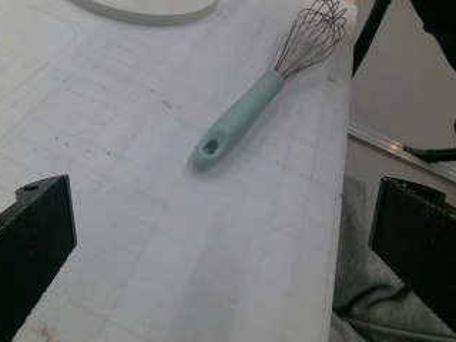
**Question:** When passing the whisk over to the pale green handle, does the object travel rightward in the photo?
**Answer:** No.

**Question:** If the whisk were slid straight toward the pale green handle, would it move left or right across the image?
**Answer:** Left.

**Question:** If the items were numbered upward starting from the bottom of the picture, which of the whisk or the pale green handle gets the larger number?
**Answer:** The whisk.

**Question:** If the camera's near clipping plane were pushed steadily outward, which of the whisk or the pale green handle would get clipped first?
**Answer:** The pale green handle.

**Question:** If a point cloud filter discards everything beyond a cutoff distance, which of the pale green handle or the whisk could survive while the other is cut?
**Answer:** The pale green handle.

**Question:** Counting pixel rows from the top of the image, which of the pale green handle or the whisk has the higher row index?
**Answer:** The pale green handle.

